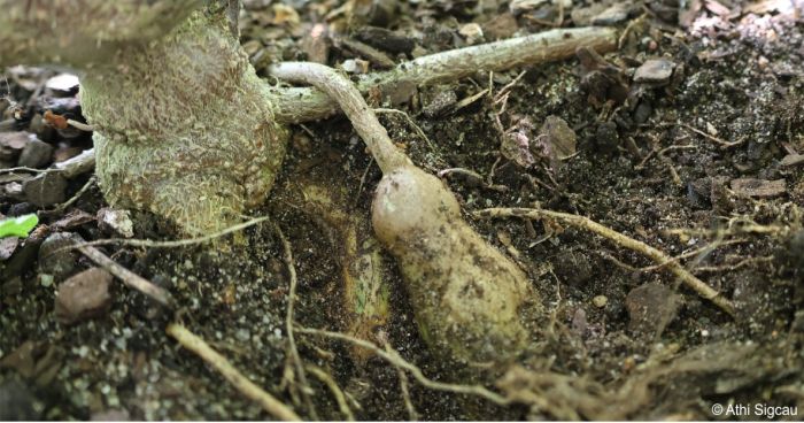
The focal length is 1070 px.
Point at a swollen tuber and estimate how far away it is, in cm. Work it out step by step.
Position in the image: (432, 243)
Edge pixels: (312, 63), (505, 355)
Span in the image = √((505 - 312)² + (355 - 63)²) = 350 px
Actual span ≈ 10.5 cm
Depth = focal length × actual span / span in the image = 1070 × 10.5 / 350 = 32.1 cm
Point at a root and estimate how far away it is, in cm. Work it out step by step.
Position in the image: (450, 68)
Edge pixels: (278, 106), (616, 33)
Span in the image = √((616 - 278)² + (106 - 33)²) = 346 px
Actual span ≈ 12.3 cm
Depth = focal length × actual span / span in the image = 1070 × 12.3 / 346 = 38.0 cm
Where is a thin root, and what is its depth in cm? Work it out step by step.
Position in the image: (621, 243)
Edge pixels: (474, 213), (734, 309)
Span in the image = √((734 - 474)² + (309 - 213)²) = 277 px
Actual span ≈ 8.5 cm
Depth = focal length × actual span / span in the image = 1070 × 8.5 / 277 = 32.8 cm
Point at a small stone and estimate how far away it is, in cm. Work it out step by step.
Position in the image: (651, 308)
Edge pixels: (633, 330), (667, 287)
Span in the image = √((667 - 633)² + (330 - 287)²) = 55 px
Actual span ≈ 1.6 cm
Depth = focal length × actual span / span in the image = 1070 × 1.6 / 55 = 31.1 cm
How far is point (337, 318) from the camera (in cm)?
34.0
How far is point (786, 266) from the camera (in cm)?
31.5
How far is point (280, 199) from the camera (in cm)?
35.6
